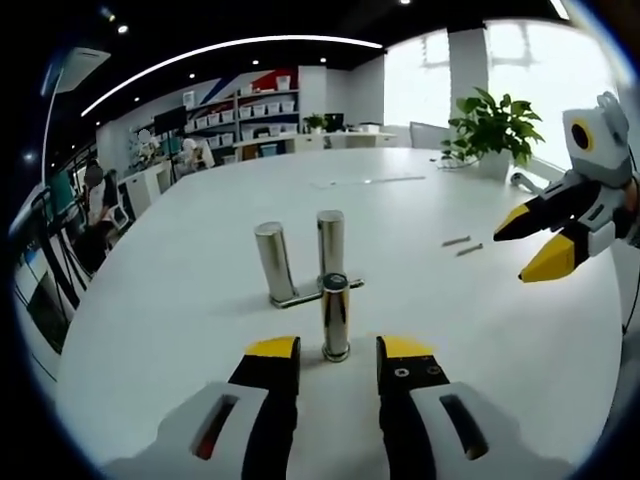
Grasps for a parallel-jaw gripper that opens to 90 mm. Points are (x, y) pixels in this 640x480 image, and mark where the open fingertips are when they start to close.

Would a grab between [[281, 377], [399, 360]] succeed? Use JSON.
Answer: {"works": false, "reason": "misses"}

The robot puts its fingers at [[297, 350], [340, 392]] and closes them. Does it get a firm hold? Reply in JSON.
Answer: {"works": false, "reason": "misses"}

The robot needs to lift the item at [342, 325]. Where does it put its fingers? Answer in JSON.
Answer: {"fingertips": [[303, 323], [367, 321]]}

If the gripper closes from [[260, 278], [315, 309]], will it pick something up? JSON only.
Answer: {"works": false, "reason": "finger_hits_object"}

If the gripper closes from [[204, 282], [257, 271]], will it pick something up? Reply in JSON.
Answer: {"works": false, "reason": "finger_hits_object"}

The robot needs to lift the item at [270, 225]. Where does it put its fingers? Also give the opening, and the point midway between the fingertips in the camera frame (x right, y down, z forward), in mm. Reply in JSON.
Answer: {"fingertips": [[248, 270], [303, 258]], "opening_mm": 42, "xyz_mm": [-43, 14, 151]}

